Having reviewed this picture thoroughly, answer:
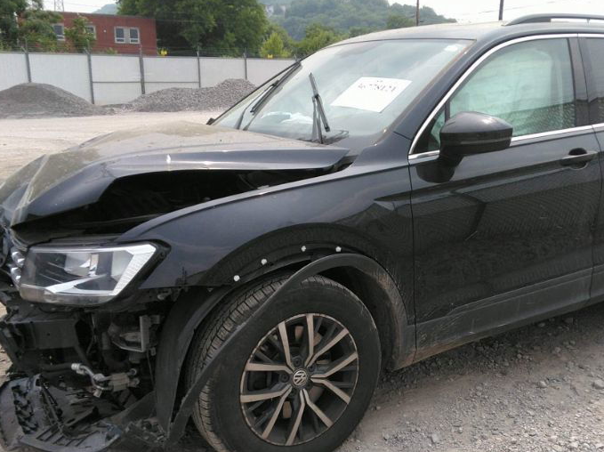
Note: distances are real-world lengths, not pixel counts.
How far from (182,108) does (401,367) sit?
3115 centimetres

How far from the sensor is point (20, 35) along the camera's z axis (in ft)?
153

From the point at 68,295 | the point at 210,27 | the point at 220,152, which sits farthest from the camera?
the point at 210,27

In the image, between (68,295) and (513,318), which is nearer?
(68,295)

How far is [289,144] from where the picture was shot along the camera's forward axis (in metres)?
3.23

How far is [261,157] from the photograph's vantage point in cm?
302

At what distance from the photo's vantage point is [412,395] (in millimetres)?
3637

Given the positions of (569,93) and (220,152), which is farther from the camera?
(569,93)

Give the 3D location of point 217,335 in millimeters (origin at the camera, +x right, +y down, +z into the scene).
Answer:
(-326, 427, 2693)

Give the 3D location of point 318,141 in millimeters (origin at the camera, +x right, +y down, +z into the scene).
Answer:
(83, -398, 3312)

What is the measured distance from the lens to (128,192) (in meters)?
2.88

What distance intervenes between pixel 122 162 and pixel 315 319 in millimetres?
1042

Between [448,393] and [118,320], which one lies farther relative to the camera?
[448,393]

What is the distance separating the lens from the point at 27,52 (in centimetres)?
3442

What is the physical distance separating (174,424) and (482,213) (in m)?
1.70

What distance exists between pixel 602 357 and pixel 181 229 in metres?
2.78

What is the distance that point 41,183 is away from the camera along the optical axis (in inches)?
121

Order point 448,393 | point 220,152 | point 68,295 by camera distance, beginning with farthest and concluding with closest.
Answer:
point 448,393, point 220,152, point 68,295

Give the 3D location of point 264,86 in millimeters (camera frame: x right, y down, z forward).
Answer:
(-234, -886, 4489)

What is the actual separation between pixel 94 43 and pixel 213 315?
6309 cm

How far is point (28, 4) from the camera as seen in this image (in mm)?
46836

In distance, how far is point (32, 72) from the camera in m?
34.5

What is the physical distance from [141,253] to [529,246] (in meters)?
1.95
